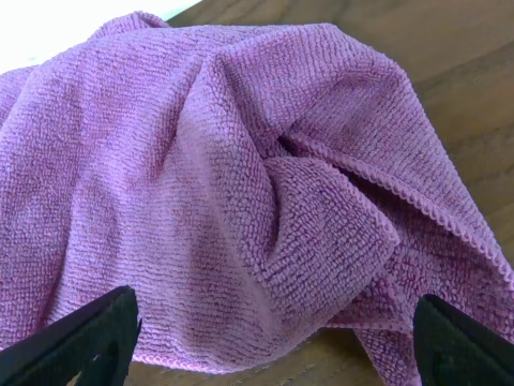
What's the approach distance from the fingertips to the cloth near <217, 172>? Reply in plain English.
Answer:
Projected onto the approach axis, the distance from the fingertips to the cloth near <217, 172> comes to 3.2 cm.
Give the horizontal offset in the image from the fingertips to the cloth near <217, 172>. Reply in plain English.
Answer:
The lateral offset of the cloth near <217, 172> from the gripper fingertips is 1.8 cm to the left.
